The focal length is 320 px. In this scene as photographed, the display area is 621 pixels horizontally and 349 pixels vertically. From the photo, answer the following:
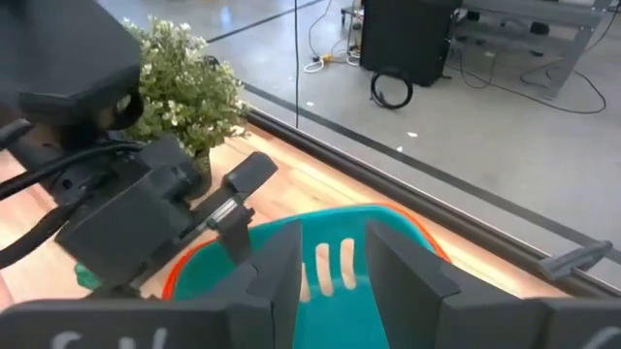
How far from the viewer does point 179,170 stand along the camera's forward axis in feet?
0.51

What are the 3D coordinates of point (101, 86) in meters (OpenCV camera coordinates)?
(-0.092, -0.040, 0.138)

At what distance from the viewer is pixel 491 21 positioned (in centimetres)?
228.5

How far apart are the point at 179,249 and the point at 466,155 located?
1758 millimetres

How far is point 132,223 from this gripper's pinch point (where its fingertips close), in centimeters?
9.7

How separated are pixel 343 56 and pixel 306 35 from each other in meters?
0.59

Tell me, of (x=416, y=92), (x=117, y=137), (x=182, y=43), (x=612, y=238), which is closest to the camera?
(x=117, y=137)

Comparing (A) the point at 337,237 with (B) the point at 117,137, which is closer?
(B) the point at 117,137

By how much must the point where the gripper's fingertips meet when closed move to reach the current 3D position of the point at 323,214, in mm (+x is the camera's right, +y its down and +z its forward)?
(3, 16, 173)

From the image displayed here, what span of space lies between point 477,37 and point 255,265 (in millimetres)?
2764

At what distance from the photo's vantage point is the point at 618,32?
2814mm

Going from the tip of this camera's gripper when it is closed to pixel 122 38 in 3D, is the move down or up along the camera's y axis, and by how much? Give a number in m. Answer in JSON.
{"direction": "up", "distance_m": 0.085}

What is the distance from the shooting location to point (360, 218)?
290mm

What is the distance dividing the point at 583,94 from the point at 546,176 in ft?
3.33

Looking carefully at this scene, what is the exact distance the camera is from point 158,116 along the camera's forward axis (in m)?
0.30

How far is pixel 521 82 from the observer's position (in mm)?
2227

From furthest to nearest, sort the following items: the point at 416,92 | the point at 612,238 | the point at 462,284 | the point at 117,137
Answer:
the point at 416,92 → the point at 612,238 → the point at 117,137 → the point at 462,284

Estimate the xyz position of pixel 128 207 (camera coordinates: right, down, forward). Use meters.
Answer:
(-0.081, 0.014, 0.142)

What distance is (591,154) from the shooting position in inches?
65.49

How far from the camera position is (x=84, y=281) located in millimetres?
318

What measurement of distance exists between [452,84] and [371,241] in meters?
2.46

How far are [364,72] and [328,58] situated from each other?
15.08 inches

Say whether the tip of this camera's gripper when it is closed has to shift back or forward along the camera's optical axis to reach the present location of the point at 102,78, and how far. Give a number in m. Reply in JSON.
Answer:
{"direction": "forward", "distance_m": 0.029}

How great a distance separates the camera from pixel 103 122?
167 millimetres

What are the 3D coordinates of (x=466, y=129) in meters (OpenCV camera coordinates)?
(0.941, -0.279, 1.856)

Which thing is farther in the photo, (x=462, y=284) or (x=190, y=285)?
(x=190, y=285)
